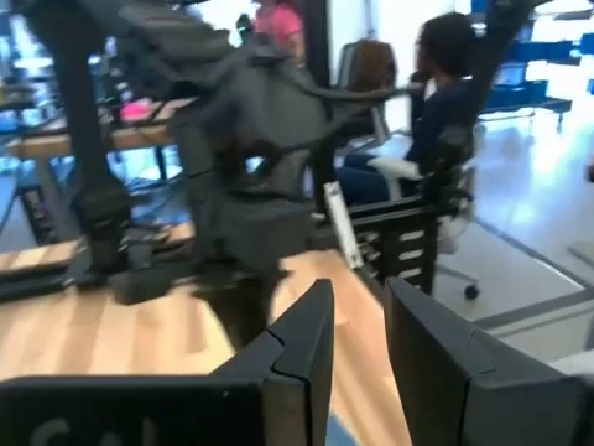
> What's the distance to pixel 515,104 from the camera position?
[A] 328.7 centimeters
[B] 497.9 centimeters
[C] 216.9 centimeters
[B]
> Which one's nearer, pixel 239,292 or pixel 326,255?
[A] pixel 326,255
[B] pixel 239,292
[B]
> In this picture, how far from the camera is pixel 395,185?
[A] 152.6 centimeters
[B] 266.2 centimeters
[A]
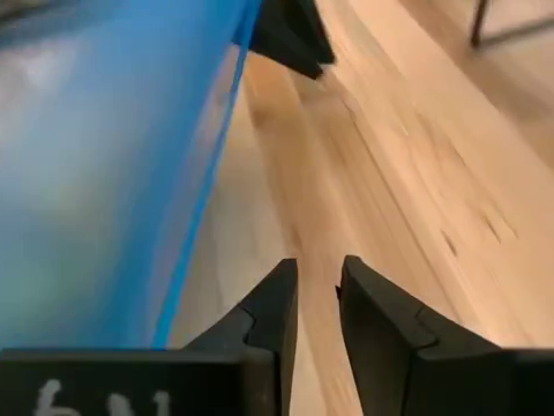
> What's the distance to pixel 432,52 from the camera position?
[A] 17.6 centimeters
[B] 29.2 centimeters
[B]
> Which one's nearer, pixel 405,361 or pixel 410,244?
[A] pixel 405,361
[B] pixel 410,244
[A]
> In this picture, how far from the camera is pixel 531,209?
[A] 5.8 centimeters
[B] 3.1 centimeters
[C] 10.9 centimeters
[D] 20.4 centimeters
[D]
